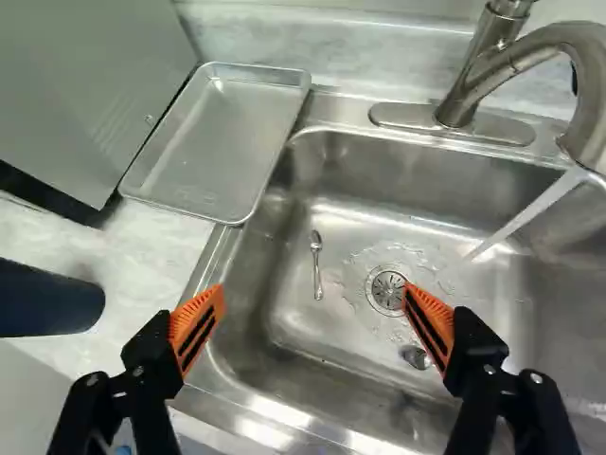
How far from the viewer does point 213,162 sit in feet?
1.20

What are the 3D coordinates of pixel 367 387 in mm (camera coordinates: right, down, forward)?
(100, 266, 400)

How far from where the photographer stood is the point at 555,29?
165 millimetres

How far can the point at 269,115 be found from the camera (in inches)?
15.28

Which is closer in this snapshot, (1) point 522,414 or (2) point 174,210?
(1) point 522,414

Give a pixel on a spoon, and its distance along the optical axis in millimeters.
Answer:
(318, 265), 502 millimeters

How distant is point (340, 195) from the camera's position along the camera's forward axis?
1.628ft

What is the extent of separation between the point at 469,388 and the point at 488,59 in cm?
33.2

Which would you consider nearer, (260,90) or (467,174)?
(467,174)

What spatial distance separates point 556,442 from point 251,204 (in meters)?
0.33

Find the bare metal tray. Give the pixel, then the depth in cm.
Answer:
[213,141], 38.4 cm

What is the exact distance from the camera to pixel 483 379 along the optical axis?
0.321ft

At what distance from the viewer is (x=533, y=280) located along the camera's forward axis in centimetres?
39.1

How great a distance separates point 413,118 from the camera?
1.164ft

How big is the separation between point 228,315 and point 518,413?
0.945ft

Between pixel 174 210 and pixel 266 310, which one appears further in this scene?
pixel 266 310

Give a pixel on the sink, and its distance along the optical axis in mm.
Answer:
(360, 227), 509 mm

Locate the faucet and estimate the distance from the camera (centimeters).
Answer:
(473,81), 26.9 centimeters

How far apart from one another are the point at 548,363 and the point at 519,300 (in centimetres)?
11.0

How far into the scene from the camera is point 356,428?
23.9cm

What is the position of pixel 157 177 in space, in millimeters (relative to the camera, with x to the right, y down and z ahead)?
(-253, -99, 365)
